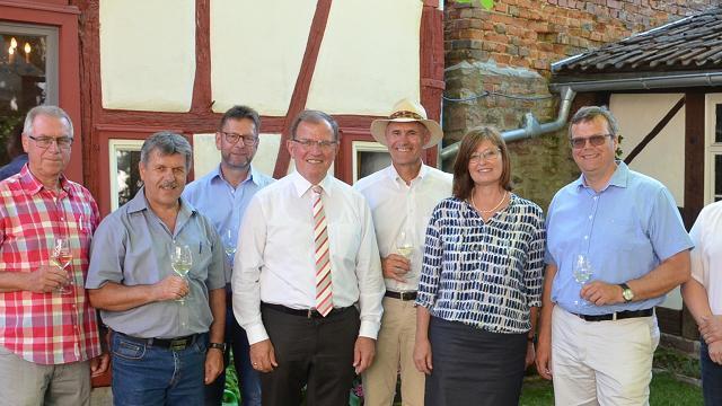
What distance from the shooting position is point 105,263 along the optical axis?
11.5ft

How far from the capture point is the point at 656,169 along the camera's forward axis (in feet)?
28.8

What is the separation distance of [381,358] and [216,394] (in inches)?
37.9

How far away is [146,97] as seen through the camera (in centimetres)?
552

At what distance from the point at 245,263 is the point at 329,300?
47cm

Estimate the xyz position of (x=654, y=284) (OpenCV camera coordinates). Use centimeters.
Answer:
(143, 40, 373)

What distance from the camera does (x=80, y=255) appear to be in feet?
11.9

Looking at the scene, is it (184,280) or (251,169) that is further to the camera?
(251,169)

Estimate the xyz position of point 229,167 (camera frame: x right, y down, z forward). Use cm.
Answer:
(-78, -21, 455)

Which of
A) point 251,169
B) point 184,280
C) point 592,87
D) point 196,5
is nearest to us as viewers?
point 184,280

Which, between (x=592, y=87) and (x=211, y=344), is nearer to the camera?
(x=211, y=344)

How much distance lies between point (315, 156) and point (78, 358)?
1.50 metres

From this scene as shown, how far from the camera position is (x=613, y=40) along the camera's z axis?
9062 millimetres

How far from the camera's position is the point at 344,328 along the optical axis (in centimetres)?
400

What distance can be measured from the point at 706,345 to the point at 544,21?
519 cm

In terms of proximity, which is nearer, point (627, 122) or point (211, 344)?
point (211, 344)

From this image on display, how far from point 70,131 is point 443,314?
2.01 m

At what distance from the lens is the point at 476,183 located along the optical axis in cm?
393

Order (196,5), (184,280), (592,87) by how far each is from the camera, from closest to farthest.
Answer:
(184,280) < (196,5) < (592,87)

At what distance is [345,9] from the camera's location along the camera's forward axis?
6496mm

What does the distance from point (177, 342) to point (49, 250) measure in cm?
72

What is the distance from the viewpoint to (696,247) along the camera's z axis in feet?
12.8

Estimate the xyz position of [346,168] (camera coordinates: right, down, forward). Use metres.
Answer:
(-0.12, -0.29, 6.57)
